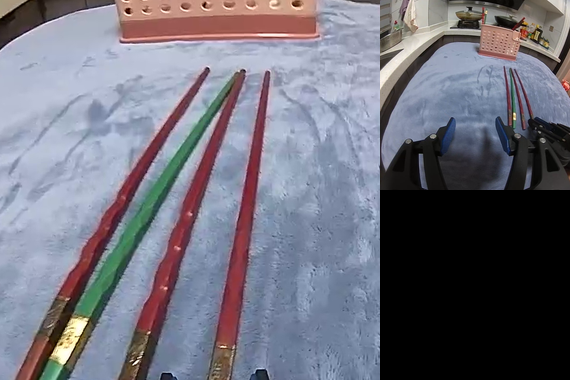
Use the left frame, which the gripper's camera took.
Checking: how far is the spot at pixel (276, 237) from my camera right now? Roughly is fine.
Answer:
Approx. 16 cm
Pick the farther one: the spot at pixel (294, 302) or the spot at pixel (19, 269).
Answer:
The spot at pixel (19, 269)
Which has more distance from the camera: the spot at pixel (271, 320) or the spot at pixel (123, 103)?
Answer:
The spot at pixel (123, 103)
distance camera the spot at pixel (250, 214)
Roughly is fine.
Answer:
Approx. 17 cm
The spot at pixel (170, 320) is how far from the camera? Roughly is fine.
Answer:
Approx. 14 cm
